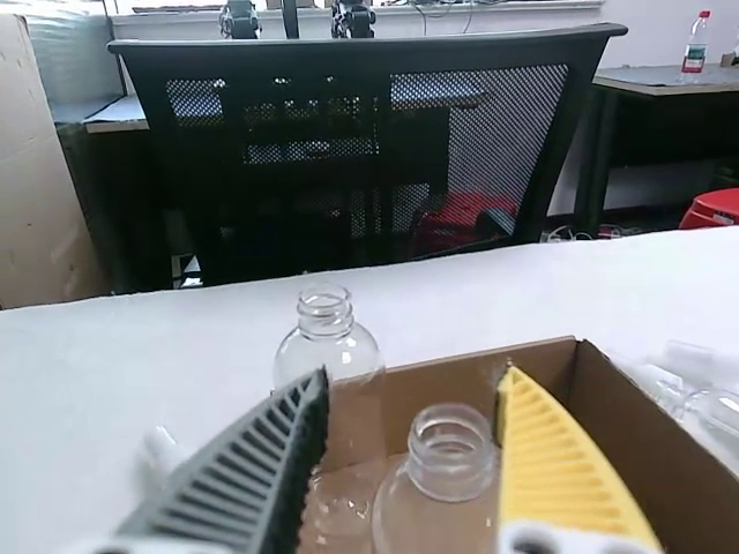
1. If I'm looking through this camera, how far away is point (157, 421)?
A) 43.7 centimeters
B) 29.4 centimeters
B) 29.4 centimeters
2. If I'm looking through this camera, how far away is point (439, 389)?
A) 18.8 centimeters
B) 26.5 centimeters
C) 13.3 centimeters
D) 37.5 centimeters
B) 26.5 centimeters
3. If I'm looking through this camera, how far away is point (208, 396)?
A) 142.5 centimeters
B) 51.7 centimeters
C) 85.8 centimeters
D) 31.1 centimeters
D) 31.1 centimeters
